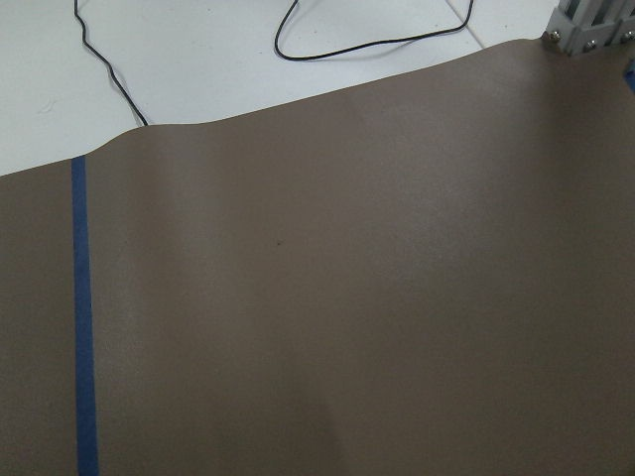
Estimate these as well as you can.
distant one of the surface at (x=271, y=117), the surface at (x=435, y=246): the surface at (x=271, y=117)
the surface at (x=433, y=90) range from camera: 34 cm
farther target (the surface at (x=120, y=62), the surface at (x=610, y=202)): the surface at (x=120, y=62)
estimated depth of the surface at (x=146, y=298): 27 cm
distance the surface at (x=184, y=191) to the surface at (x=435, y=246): 16 cm
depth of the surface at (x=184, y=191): 30 cm
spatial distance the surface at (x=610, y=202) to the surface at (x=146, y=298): 28 cm
